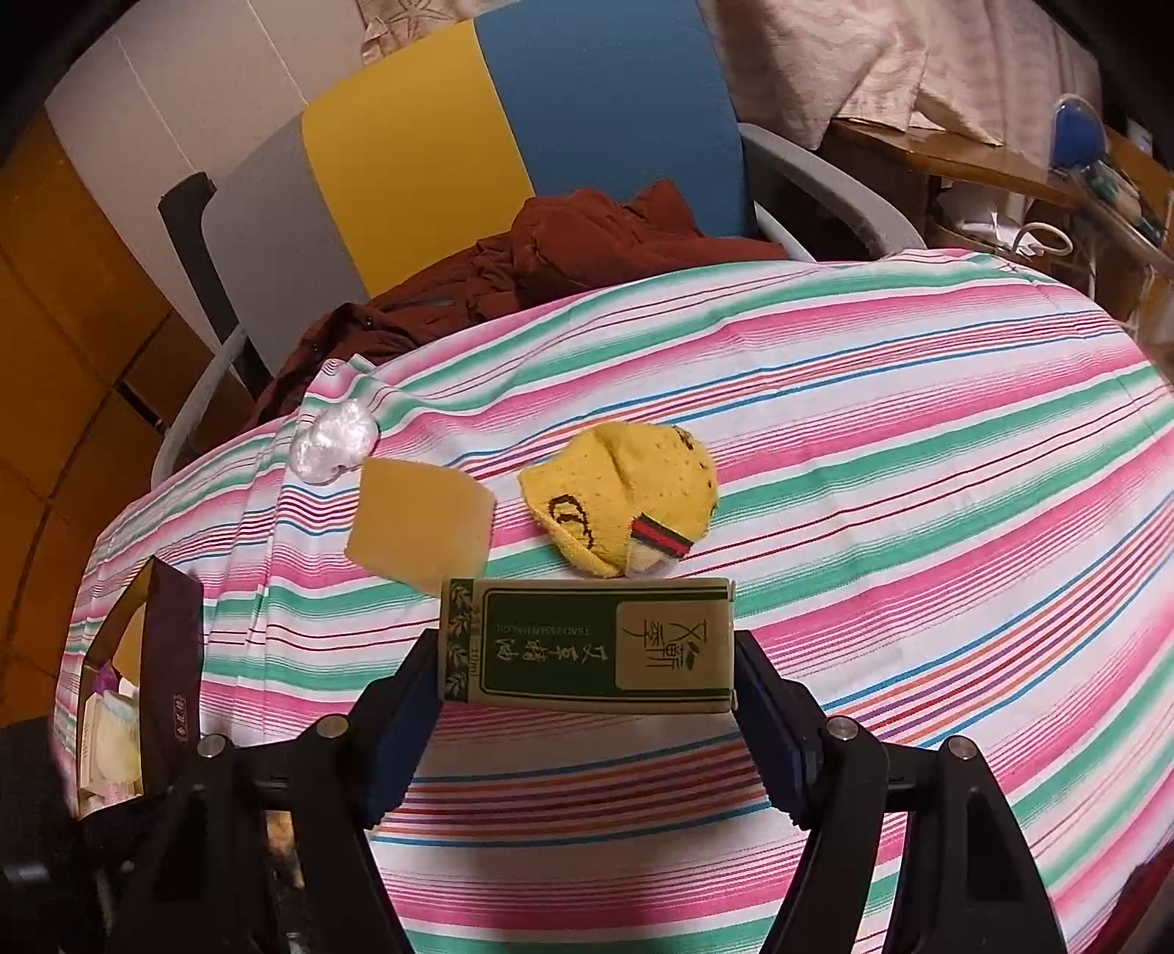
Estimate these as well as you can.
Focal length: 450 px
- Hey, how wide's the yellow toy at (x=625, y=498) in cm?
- 6.8 cm
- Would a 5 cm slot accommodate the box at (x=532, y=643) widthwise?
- Yes
